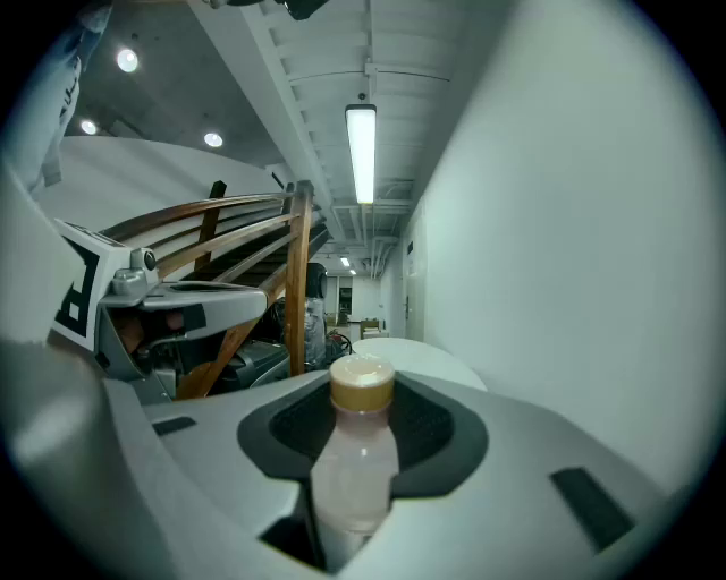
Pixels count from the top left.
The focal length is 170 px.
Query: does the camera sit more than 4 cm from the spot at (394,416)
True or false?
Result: True.
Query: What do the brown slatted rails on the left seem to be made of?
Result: They seem to be made of wood.
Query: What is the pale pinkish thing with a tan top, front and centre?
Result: It looks like a small bottle with its cap on.
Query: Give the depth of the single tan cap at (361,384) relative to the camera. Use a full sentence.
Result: The distance from the camera to the single tan cap at (361,384) comes out to 7.8 cm.
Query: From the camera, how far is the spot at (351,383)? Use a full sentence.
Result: In this image, the depth of the spot at (351,383) is roughly 7.9 cm.
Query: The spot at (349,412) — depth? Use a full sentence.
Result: Seen from the camera, the spot at (349,412) lies at a depth of 8.1 cm.
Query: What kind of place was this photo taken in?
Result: Indoors, in a white-walled corridor-like room
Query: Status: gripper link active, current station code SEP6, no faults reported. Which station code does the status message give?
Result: The station code given is SEP6.
